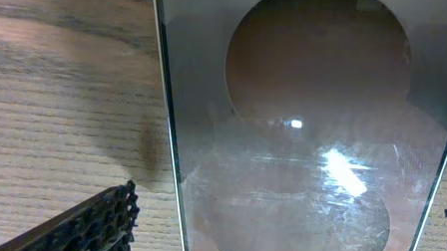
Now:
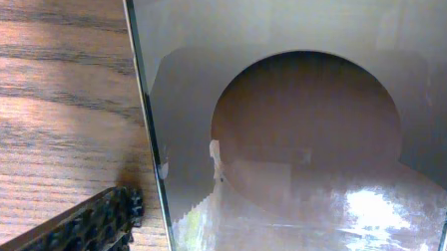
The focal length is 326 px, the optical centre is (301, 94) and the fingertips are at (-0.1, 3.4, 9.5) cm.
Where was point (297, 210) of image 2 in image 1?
[304, 144]
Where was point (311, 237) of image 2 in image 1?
[315, 172]
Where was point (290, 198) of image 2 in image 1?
[298, 132]
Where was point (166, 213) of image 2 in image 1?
[174, 148]
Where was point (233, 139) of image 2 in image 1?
[244, 71]
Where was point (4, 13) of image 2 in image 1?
out of view
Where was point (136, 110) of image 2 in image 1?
[146, 39]
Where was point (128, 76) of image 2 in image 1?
[140, 2]
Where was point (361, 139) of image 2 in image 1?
[371, 77]
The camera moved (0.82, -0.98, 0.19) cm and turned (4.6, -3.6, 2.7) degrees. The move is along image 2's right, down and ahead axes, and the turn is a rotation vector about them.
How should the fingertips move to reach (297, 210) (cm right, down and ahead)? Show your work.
Match in image 1: (304, 144)
Lens distortion: small
Corrected for the turn = (304, 144) rotated by (-4.6, 3.6, -2.7) degrees = (328, 171)
Disparity in y = 171 − 210 = -39 px
Pixels from centre = 171 − 94 = 77 px
Depth = (focal length × move down − pixels from centre × move ahead) / disparity = (326 × (-0.98) − 77 × 0.19) / (-39) = (-319.48 − 14.63) / (-39) = -334.11 / (-39) = 8.6 cm
Right of the camera = (x − centre x) × depth / focal length = (297 − 301) × 8.6 / 326 = -0.1 cm
Down from the camera = (y − centre y) × depth / focal length = (210 − 94) × 8.6 / 326 = 3.1 cm
From the fingertips = (right, down, depth) − fingertips = (-0.1, 3.1, 8.6) − (-0.1, 3.4, 9.5) = (0.0, -0.3, -0.9) cm
Between the fingers? yes
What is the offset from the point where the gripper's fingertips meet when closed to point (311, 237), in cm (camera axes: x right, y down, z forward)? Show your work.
Match in image 1: (315, 172)
Lens distortion: small
Corrected for the turn = (315, 172) rotated by (-4.6, 3.6, -2.7) degrees = (341, 199)
Disparity in y = 199 − 237 = -38 px
Pixels from centre = 199 − 94 = 105 px
Depth = (focal length × move down − pixels from centre × move ahead) / disparity = (326 × (-0.98) − 105 × 0.19) / (-38) = (-319.48 − 19.95) / (-38) = -339.43 / (-38) = 8.9 cm
Right of the camera = (x − centre x) × depth / focal length = (311 − 301) × 8.9 / 326 = 0.3 cm
Down from the camera = (y − centre y) × depth / focal length = (237 − 94) × 8.9 / 326 = 3.9 cm
From the fingertips = (right, down, depth) − fingertips = (0.3, 3.9, 8.9) − (-0.1, 3.4, 9.5) = (0.4, 0.5, -0.6) cm
Between the fingers? yes
